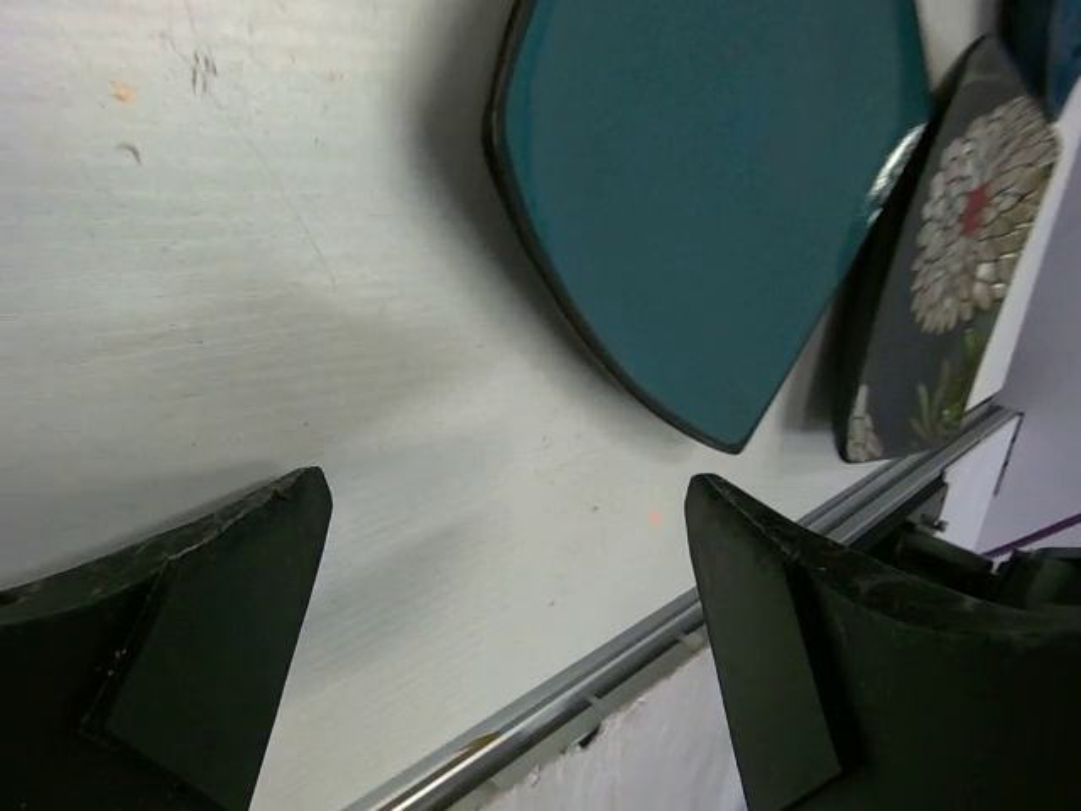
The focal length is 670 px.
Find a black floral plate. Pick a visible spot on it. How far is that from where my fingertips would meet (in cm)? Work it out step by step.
Where the fingertips would meet: at (504, 486), depth ≈ 14.9 cm
Black floral plate: at (948, 240), depth ≈ 36.1 cm
Forward = object depth - fingertip depth = 36.1 - 14.9 = 21.2 cm
Right of the fingertips ≈ 23.7 cm
Down from the fingertips ≈ -11.1 cm
Distance = sqrt(forward^2 + right^2 + down^2) = sqrt(21.2^2 + 23.7^2 + (-11.1)^2) = 33.7 cm
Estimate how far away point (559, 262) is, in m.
0.163
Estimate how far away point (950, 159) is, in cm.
32.7
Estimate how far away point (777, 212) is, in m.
0.229
